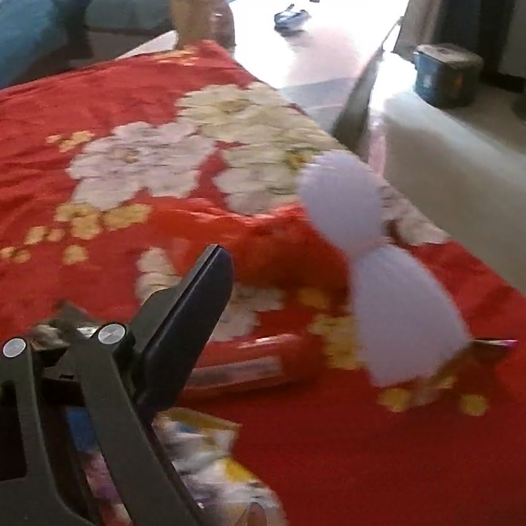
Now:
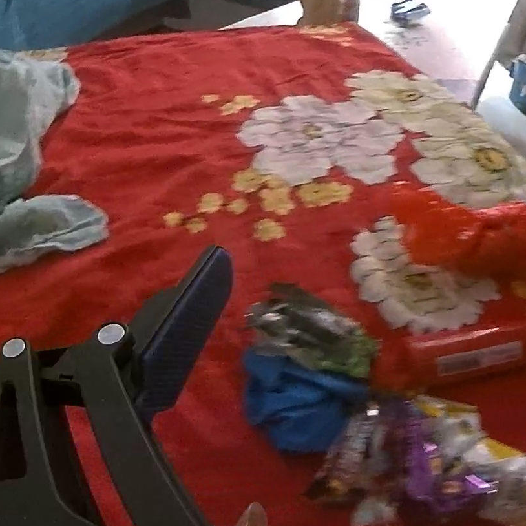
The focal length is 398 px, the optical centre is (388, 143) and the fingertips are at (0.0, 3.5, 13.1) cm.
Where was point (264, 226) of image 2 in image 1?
[70, 251]
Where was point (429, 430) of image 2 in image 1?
[167, 444]
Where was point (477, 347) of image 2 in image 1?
[234, 361]
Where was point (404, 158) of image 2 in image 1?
[209, 171]
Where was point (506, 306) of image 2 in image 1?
[287, 316]
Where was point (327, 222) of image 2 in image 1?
[125, 242]
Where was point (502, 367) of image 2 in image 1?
[266, 382]
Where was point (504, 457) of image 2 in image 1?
[234, 478]
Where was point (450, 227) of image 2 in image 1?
[213, 237]
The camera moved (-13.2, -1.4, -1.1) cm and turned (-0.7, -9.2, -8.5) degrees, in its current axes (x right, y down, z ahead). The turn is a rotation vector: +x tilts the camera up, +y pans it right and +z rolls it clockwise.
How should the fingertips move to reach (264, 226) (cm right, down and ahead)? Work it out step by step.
Match in image 1: (70, 251)
Lens distortion: too large to triangulate
Depth by eye ≈ 28.8 cm
Right of the camera ≈ -9.4 cm
Down from the camera ≈ 6.3 cm
From the fingertips = (right, down, depth) - fingertips = (-9.4, 6.3, 28.8) - (0.0, 3.5, 13.1) = (-9.4, 2.8, 15.7) cm
Between the fingers? no
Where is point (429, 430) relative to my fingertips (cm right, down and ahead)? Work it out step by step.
Match in image 1: (167, 444)
Lens distortion: too large to triangulate
Depth by eye ≈ 16.1 cm
Right of the camera ≈ 2.1 cm
Down from the camera ≈ 14.4 cm
From the fingertips = (right, down, depth) - fingertips = (2.1, 14.4, 16.1) - (0.0, 3.5, 13.1) = (2.1, 10.9, 3.0) cm
Between the fingers? no
